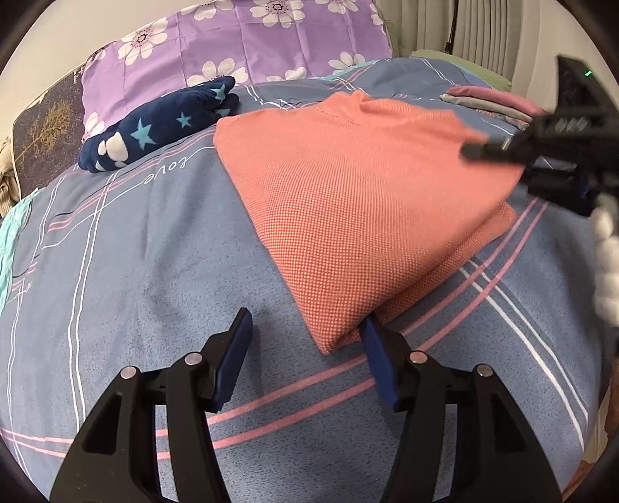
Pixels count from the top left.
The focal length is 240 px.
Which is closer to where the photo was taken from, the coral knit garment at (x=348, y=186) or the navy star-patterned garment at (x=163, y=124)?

coral knit garment

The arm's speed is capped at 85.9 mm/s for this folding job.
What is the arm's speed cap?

85.9 mm/s

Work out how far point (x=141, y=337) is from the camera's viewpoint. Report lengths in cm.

12.0

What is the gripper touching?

The coral cloth's near corner

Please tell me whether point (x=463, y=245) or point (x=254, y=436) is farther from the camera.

point (x=463, y=245)

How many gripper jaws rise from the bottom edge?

There are two gripper jaws rising from the bottom edge.

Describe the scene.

A coral cloth item lies on a blue cover with pink and white stripes. Behind it are a navy star-patterned cloth and purple floral fabric, with a small stack of folded cloth to the right. Black gripper jaws reach in from the bottom, and another black gripper is at the right.

